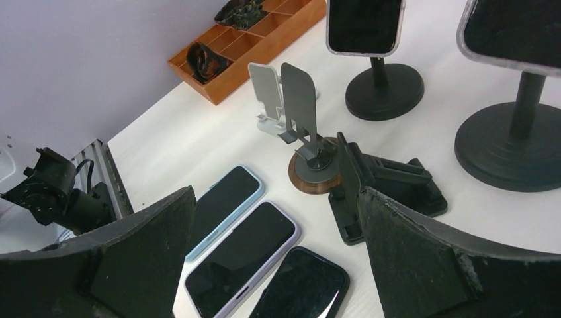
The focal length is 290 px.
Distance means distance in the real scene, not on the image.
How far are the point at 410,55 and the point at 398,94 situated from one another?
4.30 inches

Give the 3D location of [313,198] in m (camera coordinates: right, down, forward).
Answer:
(0.044, 0.049, 0.366)

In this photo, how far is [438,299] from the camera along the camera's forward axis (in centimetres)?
7.4

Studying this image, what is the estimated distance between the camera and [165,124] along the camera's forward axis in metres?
0.64

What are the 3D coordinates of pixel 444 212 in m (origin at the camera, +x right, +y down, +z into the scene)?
(0.169, 0.053, 0.289)

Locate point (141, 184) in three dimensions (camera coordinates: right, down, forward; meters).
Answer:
(-0.258, 0.046, 0.536)

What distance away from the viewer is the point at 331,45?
310 mm

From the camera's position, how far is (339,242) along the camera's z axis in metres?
0.32

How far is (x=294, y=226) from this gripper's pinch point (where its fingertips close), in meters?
0.20

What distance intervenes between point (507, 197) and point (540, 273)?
29.4 cm

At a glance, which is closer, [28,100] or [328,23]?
[328,23]

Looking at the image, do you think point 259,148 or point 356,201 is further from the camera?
point 259,148

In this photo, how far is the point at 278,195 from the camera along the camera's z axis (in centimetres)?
39.1

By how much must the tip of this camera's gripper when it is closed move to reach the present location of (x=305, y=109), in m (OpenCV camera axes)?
(0.030, -0.071, 0.162)

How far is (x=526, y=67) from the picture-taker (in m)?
0.13

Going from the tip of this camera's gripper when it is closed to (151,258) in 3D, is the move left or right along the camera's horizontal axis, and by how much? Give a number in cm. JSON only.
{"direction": "left", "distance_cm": 4.2}

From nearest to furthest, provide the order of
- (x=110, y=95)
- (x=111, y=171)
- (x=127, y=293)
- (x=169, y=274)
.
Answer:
(x=127, y=293) < (x=169, y=274) < (x=111, y=171) < (x=110, y=95)

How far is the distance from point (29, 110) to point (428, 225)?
832mm

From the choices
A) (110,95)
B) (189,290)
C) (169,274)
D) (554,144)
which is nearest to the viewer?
(169,274)

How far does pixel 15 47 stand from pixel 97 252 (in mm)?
756

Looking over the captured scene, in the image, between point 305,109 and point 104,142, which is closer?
point 305,109

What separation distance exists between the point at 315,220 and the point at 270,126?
193mm

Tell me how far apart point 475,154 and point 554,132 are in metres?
0.07

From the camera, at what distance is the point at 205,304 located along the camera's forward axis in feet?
1.05

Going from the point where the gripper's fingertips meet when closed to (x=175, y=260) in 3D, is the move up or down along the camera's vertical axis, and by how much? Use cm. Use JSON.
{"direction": "down", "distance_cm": 2.5}

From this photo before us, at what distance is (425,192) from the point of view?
293mm

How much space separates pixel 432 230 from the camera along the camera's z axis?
0.283ft
